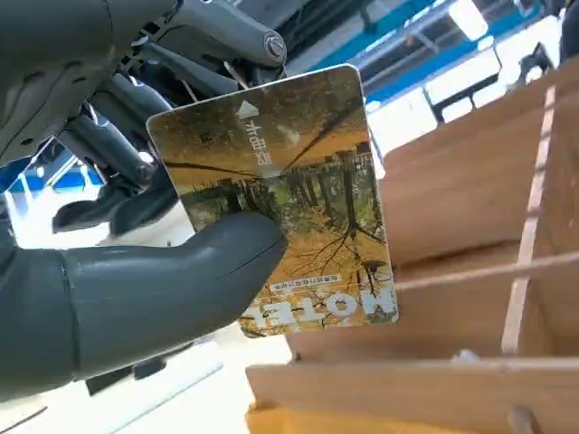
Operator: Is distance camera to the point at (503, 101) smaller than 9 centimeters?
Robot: No
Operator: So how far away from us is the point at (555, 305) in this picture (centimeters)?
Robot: 9.2 centimeters
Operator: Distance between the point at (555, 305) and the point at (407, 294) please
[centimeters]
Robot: 3.7 centimeters
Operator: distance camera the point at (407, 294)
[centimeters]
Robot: 11.8 centimeters
